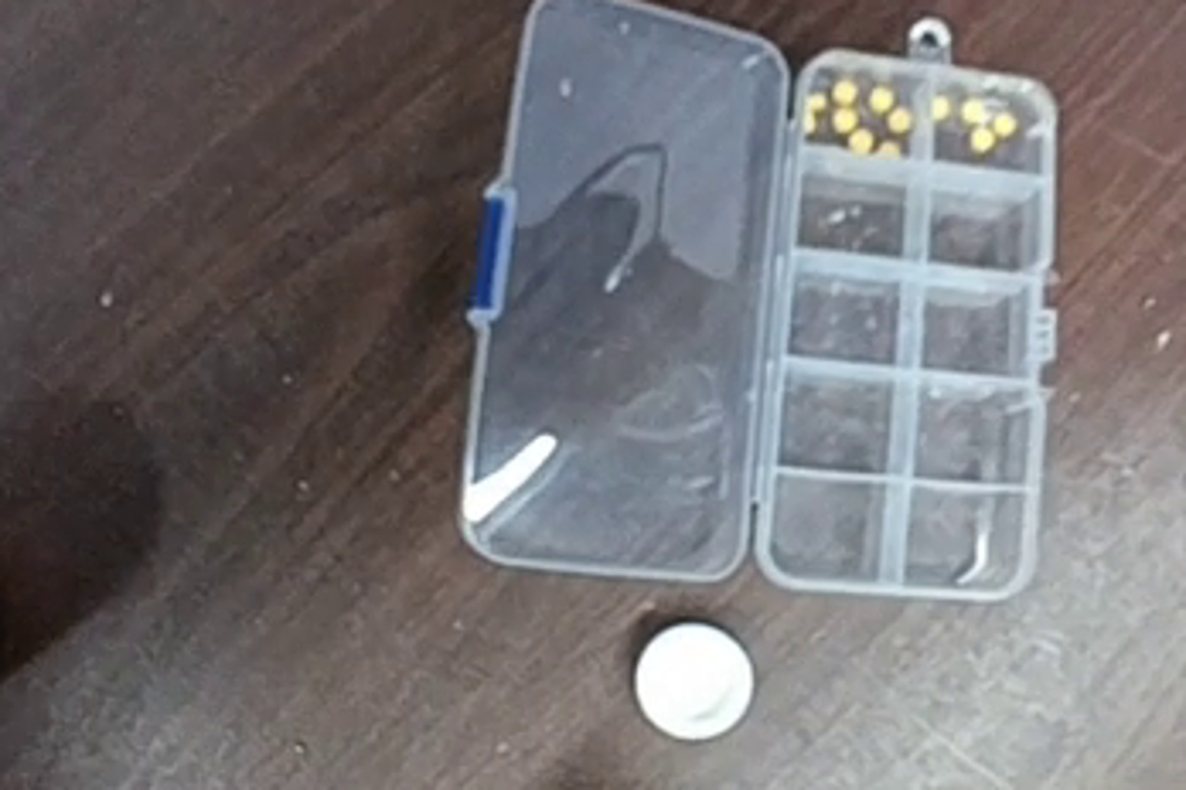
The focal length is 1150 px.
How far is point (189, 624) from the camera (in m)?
0.245
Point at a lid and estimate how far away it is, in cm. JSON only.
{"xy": [625, 246], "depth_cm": 26.2}
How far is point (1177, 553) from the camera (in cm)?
27.9
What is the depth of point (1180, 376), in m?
0.289
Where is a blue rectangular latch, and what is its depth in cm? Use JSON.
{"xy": [489, 280], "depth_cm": 23.5}
